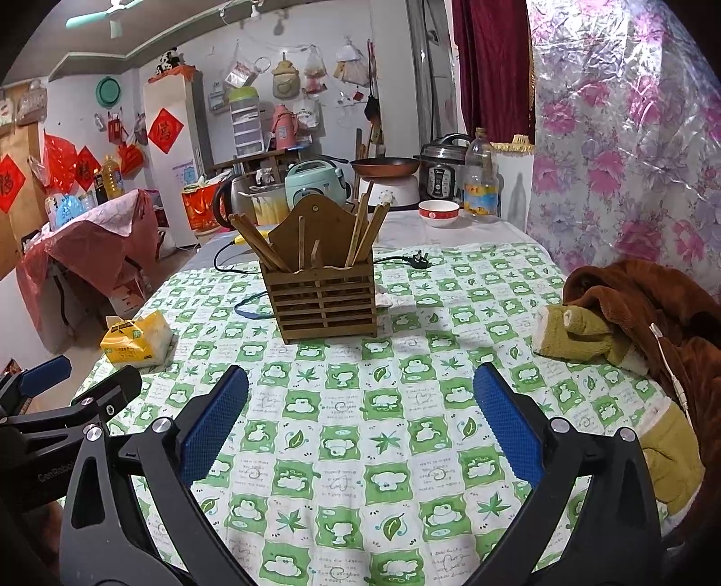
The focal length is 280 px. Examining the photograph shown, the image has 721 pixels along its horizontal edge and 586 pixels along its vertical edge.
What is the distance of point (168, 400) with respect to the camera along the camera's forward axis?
0.986 feet

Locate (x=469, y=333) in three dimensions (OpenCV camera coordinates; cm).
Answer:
(15.6, 6.4, 37.5)

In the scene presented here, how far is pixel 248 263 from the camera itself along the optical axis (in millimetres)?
651

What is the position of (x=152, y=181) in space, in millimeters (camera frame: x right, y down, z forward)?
(-2192, -1123, 2149)

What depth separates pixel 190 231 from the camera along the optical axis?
88.17 inches

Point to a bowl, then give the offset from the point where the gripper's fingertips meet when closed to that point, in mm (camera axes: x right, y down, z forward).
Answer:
(438, 211), offset (211, -247, 590)

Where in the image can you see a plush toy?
(631, 306)

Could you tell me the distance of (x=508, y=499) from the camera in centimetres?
17.3

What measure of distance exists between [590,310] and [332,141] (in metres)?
2.401

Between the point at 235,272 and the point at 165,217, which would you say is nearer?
the point at 235,272

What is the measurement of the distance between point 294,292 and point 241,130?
6.786 ft

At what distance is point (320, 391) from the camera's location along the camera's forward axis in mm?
319

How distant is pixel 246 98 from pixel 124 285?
5.373ft

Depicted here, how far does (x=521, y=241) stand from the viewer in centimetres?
63.4

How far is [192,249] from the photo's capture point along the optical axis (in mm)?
2311

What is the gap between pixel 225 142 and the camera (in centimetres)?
212.1

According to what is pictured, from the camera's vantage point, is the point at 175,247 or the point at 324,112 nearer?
the point at 324,112

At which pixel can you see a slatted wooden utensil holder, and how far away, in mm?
(325, 306), 372 mm

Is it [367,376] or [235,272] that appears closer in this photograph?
[367,376]

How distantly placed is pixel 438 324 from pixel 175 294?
1.903ft
